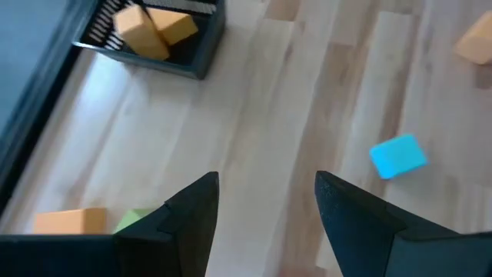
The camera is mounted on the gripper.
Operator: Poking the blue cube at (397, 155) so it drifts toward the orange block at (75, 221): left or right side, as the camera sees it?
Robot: Right
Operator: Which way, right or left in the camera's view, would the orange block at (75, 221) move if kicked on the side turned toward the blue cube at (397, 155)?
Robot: Left
